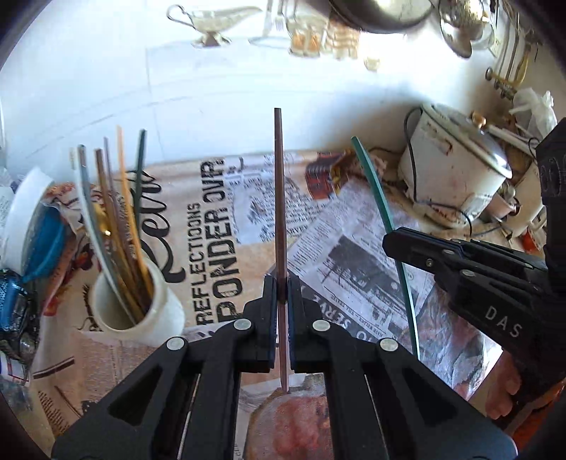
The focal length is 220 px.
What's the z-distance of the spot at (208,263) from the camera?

Estimated at 29.6 cm.

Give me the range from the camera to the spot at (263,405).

Somewhere near 18.9 cm.

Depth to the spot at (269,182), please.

Roughly 41.4 cm.

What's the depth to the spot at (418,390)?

I'd estimate 4.5 cm.

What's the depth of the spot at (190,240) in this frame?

Roughly 31.5 cm.

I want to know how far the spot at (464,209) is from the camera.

Looks like 32.9 cm.

